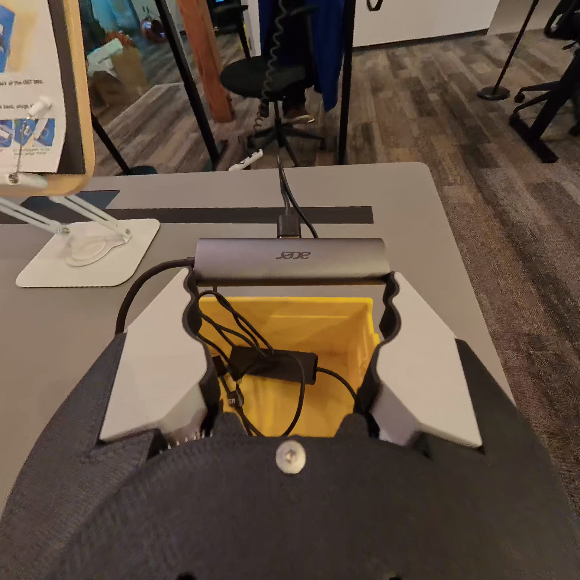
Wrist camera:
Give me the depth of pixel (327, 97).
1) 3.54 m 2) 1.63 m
2)
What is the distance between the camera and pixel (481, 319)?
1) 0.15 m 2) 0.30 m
2)
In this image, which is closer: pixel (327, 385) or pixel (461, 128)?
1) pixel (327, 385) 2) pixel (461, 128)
1)
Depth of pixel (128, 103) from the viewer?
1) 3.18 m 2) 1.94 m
1)
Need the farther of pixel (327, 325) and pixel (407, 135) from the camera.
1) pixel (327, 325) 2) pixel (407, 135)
2)
